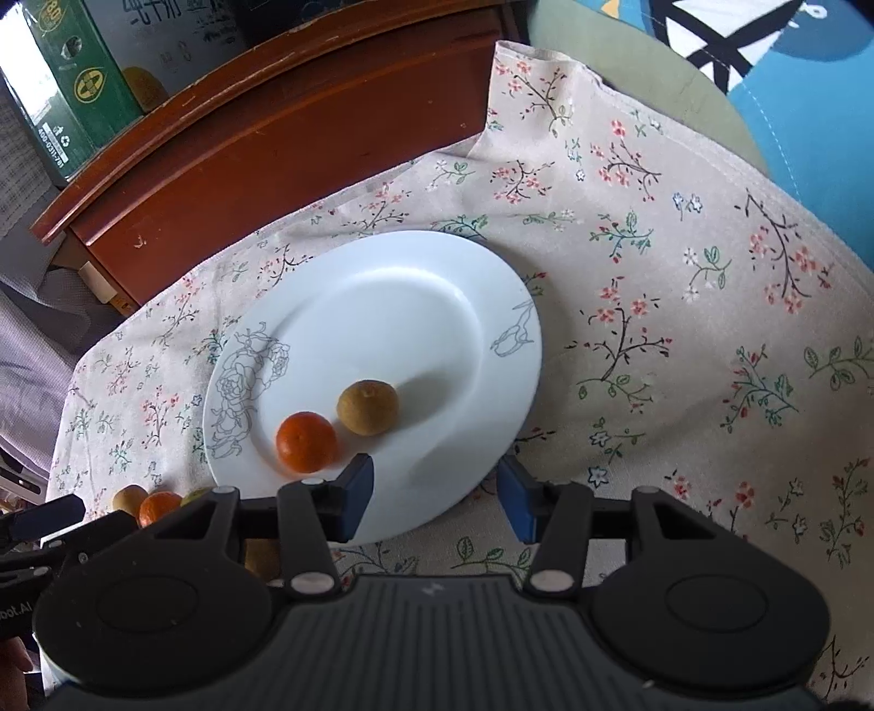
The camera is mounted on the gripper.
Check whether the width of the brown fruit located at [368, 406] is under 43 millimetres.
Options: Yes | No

Yes

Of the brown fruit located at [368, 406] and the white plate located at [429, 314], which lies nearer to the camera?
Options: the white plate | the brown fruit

the brown fruit

